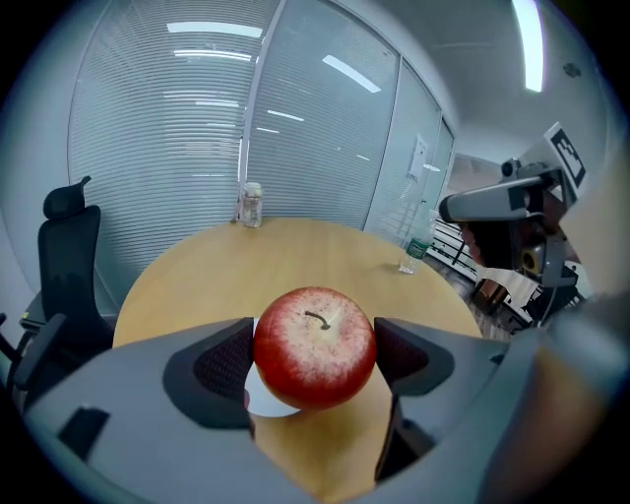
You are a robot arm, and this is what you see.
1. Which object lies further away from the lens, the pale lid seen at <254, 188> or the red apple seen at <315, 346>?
The pale lid.
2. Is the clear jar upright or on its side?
Upright
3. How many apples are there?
There is one apple.
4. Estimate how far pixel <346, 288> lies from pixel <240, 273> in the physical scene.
260 mm.
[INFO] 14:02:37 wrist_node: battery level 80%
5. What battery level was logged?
The logged battery level was 80%.
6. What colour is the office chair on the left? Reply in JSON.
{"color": "black"}
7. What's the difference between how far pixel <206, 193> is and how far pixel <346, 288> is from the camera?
275 mm.
